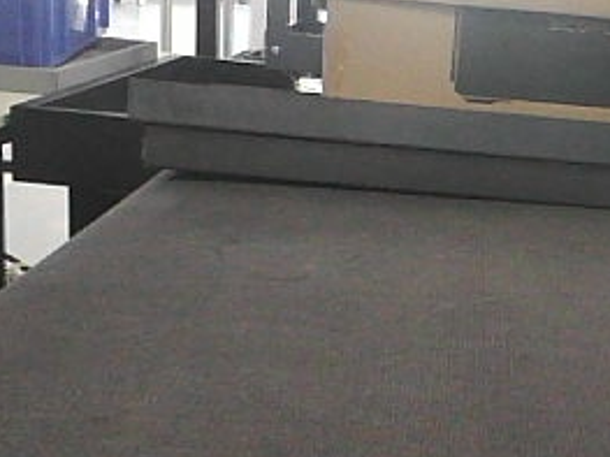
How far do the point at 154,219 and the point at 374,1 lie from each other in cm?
29.0

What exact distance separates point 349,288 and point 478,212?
260 mm

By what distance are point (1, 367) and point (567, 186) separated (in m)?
0.58

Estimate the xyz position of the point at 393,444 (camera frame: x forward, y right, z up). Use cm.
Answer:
(54.4, 4.1, -10.3)

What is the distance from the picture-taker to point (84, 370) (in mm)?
626

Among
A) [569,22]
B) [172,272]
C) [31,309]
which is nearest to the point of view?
[31,309]

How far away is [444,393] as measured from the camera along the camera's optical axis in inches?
23.85

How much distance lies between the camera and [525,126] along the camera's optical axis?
1.02 meters

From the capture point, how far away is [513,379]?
0.63m

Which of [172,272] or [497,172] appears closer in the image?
[172,272]

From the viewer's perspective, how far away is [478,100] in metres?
1.05

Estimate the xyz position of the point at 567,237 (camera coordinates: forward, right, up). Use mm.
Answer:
(924, 213, -7)

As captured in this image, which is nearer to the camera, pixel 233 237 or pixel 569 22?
pixel 233 237

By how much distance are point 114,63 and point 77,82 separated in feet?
0.59

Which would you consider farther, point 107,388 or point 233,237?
point 233,237

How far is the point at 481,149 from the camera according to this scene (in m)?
1.04

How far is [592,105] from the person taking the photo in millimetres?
1036

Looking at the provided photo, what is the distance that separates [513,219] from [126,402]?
488 mm

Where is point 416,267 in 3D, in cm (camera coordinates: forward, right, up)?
(82.6, 7.9, -2.8)

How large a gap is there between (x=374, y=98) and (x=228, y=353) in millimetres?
469

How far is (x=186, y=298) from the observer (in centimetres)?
74.6

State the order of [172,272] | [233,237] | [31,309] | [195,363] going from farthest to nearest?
[233,237] → [172,272] → [31,309] → [195,363]

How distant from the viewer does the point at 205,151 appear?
1.09m
